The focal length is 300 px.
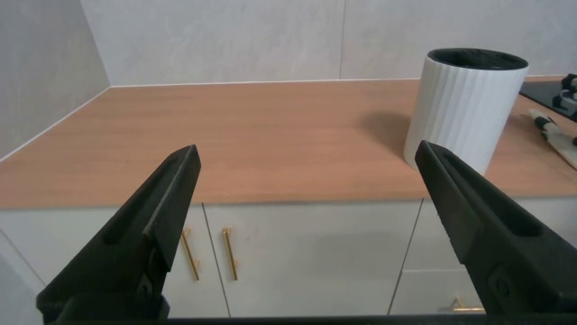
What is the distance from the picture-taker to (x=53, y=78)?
2.323 ft

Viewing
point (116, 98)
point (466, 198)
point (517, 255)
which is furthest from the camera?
point (116, 98)

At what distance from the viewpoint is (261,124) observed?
0.679 metres

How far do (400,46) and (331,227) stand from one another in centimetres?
65.5

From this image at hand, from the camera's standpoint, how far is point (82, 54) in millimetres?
799

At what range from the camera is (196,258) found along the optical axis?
0.565 m

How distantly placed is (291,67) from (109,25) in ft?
1.746

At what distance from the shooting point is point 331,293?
67.4 centimetres

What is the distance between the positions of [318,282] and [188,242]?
0.292 metres

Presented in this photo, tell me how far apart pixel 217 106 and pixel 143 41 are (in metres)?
0.327

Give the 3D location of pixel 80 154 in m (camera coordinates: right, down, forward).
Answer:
(-0.416, -0.022, 0.583)

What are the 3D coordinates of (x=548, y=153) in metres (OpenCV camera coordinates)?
(0.493, -0.025, 0.551)

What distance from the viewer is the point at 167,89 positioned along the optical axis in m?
0.892

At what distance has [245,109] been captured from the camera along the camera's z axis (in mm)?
752

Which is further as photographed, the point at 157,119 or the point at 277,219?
the point at 157,119

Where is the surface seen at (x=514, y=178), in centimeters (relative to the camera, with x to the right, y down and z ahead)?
(38.0, 2.1, 48.9)

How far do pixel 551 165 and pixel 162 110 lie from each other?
33.11 inches

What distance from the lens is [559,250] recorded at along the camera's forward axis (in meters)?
0.073

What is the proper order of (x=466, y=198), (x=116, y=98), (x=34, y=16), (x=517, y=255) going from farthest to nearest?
(x=116, y=98) → (x=34, y=16) → (x=466, y=198) → (x=517, y=255)

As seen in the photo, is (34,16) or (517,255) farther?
(34,16)

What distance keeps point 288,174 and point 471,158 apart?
11.48 inches

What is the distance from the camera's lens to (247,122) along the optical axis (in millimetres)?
690

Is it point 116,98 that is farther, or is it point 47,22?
point 116,98
